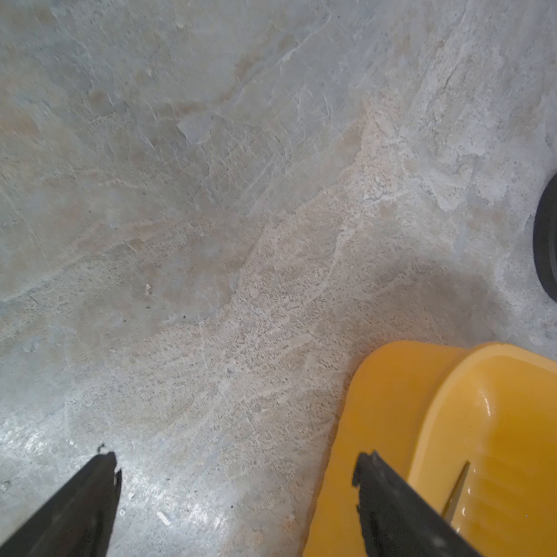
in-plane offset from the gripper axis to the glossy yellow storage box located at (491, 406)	Right by 18.4 cm and down by 9.3 cm.
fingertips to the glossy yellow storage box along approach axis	10.9 cm.
